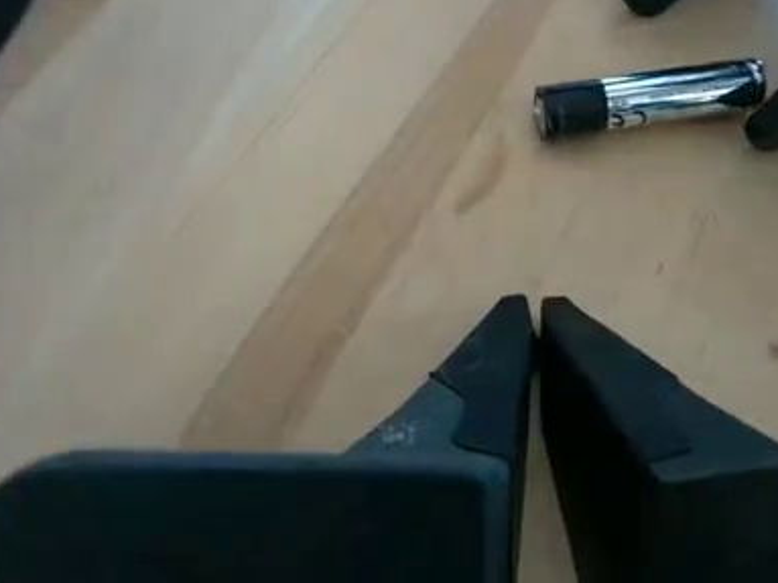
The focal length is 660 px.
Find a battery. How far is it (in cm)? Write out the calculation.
Position in the image: (677, 94)
Endpoints: (532, 115), (764, 82)
Apparent size = √((764 - 532)² + (115 - 82)²) = 234 px
True size ≈ 4.4 cm
Depth = focal length × true size / apparent size = 660 × 4.4 / 234 = 12.4 cm
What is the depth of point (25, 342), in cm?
10.8
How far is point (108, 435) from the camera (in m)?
0.102
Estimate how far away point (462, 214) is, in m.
0.115
